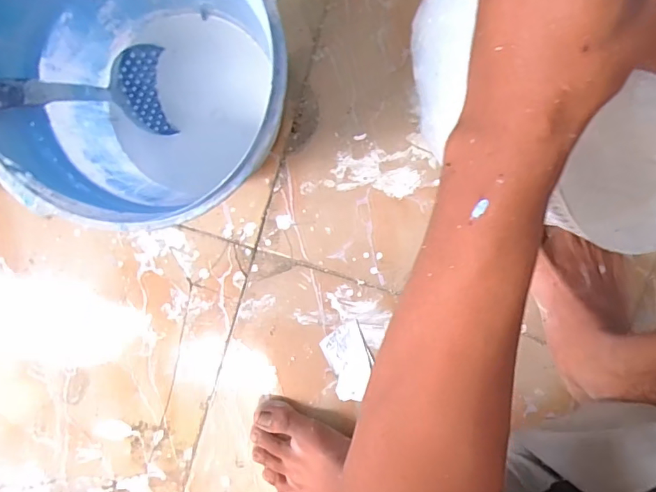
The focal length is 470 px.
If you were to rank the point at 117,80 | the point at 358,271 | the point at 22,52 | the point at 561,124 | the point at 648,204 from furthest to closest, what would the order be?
1. the point at 358,271
2. the point at 117,80
3. the point at 648,204
4. the point at 22,52
5. the point at 561,124

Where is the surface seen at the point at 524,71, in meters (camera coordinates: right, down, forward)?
(0.089, -0.079, 0.218)

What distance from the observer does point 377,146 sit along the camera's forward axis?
1.627ft

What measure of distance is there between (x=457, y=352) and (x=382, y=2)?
0.387m

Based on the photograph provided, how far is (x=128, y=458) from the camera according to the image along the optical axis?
556 millimetres

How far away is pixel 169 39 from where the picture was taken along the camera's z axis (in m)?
0.453

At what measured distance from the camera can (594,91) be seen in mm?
215

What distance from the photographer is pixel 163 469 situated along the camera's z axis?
55.3 centimetres

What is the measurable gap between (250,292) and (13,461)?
0.371 metres

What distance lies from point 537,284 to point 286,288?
26.2cm

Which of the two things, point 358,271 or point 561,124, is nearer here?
point 561,124

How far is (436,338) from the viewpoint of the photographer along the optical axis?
22.8cm

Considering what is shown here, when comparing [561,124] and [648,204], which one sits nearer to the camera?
[561,124]

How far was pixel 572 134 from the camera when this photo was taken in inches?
8.66

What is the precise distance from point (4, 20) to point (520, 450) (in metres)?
0.529

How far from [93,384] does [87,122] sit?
1.011ft

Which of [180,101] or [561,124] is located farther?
[180,101]

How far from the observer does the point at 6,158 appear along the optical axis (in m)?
0.305

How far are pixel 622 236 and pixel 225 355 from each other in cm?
40.0

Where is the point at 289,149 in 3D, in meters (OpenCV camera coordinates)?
(-0.041, -0.102, 0.496)

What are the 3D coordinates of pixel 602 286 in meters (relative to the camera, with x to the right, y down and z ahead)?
(0.261, 0.039, 0.461)

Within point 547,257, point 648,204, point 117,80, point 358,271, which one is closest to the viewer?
point 648,204

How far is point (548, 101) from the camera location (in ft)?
0.703
